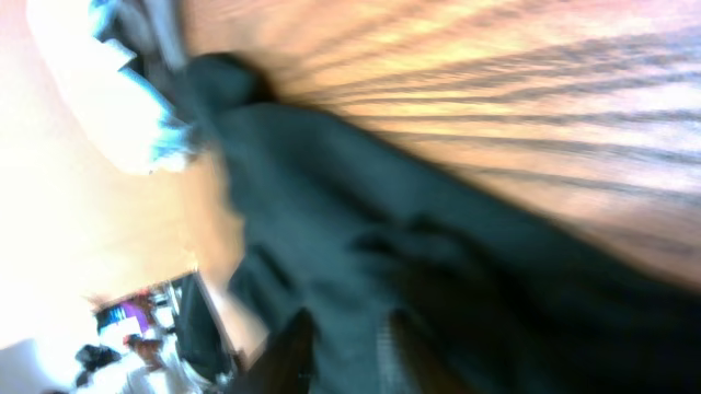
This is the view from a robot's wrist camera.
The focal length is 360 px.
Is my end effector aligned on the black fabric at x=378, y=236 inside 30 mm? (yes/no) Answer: yes
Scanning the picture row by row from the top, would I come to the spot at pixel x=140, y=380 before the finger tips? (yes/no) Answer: no
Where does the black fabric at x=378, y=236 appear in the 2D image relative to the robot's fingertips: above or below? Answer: above
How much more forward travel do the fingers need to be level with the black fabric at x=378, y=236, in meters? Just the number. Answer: 0.057
